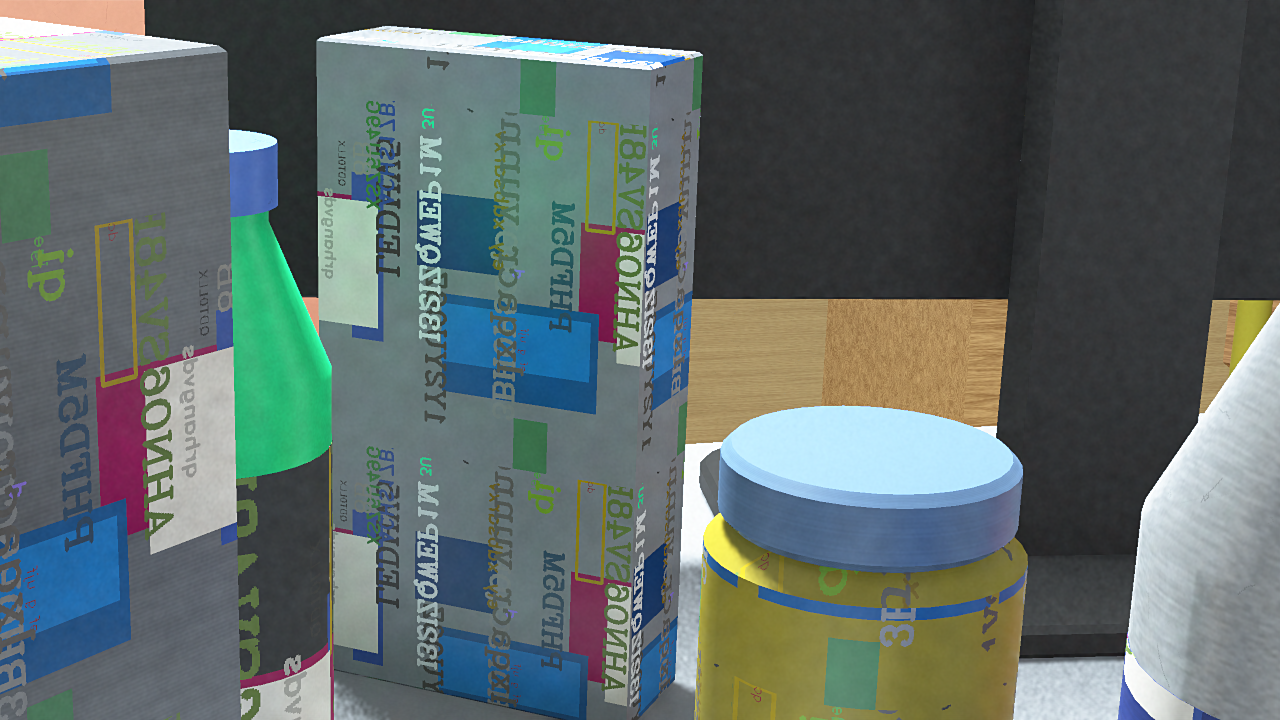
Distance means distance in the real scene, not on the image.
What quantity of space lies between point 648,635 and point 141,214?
277 millimetres

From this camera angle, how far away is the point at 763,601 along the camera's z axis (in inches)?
14.11

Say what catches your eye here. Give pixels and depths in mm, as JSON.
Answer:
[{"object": "box", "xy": [507, 361], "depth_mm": 485}]

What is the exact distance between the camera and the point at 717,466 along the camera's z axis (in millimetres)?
675

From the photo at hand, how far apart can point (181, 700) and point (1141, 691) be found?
0.134 meters

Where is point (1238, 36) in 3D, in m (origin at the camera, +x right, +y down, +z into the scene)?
(0.173, -0.094, 0.567)

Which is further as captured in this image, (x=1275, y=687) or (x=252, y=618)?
(x=252, y=618)

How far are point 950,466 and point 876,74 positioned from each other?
24.1cm

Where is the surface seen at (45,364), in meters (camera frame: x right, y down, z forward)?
(-0.074, 0.001, 0.242)

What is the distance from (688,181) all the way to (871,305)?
2465mm

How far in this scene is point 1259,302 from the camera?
1595 millimetres

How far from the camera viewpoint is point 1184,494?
0.266 metres

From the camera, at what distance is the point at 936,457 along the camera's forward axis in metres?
0.370

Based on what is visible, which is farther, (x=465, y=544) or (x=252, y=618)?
(x=465, y=544)

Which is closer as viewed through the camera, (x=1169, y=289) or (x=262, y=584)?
(x=262, y=584)

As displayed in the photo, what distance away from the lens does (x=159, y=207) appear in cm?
25.3

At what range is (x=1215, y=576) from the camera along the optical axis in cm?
25.5

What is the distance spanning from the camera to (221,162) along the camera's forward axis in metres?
0.261
